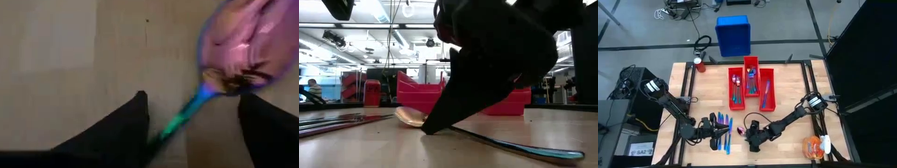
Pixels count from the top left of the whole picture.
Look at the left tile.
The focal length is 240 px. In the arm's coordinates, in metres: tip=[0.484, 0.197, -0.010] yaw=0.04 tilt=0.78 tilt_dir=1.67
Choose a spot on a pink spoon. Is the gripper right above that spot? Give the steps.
Pink spoon: pixel (251, 33)
Spot straight below the gripper: (192, 104)
Error right in the picture ≈ 0.025 m
Error up in the picture ≈ 0.024 m
Picture right, in the arm's axes = (cos(yaw), sin(yaw)) = (cos(0.04), sin(0.04)) = (0.999, 0.040)
Picture up, in the arm's axes = (-sin(yaw), cos(yaw)) = (-0.040, 0.999)
Move = error right × picture right + error up × picture up = 0.025 × (0.999, 0.040) + 0.024 × (-0.040, 0.999) = (0.024, 0.025) m
Goal = tip + move = (0.484, 0.197) + (0.024, 0.025) = (0.508, 0.222) m
Distance to move = √(0.024² + 0.025²) = 0.035 m
Lined up (within 0.02 m)? 0.035 ≥ 0.02, so no
